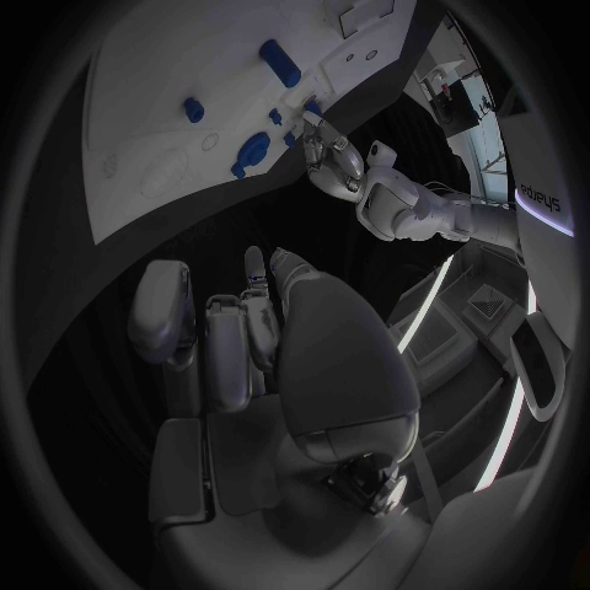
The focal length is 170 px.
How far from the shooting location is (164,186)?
15.5 cm

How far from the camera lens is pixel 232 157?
0.753 feet

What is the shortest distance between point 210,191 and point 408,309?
8.307 ft

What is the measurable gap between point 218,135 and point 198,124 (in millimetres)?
60

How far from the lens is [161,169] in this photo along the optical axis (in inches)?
5.11

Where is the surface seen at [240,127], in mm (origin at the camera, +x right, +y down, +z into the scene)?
(-69, -182, 175)

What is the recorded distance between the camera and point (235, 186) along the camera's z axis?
34.7cm

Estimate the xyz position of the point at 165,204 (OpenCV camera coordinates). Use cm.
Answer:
(-18.6, -10.6, 19.0)

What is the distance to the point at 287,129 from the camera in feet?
0.86

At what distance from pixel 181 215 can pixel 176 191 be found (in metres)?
0.09

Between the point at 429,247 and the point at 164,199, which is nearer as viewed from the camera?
the point at 164,199

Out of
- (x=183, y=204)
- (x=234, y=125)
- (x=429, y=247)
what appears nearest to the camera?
(x=234, y=125)

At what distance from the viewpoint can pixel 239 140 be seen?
0.658 ft

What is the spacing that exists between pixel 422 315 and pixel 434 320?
801 millimetres

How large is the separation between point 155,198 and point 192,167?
0.192ft

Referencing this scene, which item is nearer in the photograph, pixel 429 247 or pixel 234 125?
pixel 234 125

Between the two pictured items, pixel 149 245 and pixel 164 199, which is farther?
pixel 149 245

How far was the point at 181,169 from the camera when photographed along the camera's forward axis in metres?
0.16

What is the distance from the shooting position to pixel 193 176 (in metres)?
0.19

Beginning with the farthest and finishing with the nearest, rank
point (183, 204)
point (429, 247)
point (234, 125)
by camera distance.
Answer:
point (429, 247) → point (183, 204) → point (234, 125)

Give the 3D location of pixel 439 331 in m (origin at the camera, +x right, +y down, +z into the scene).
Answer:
(2.038, 0.407, 1.719)

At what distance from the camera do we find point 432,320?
185.1 cm

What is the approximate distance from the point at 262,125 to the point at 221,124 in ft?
0.33
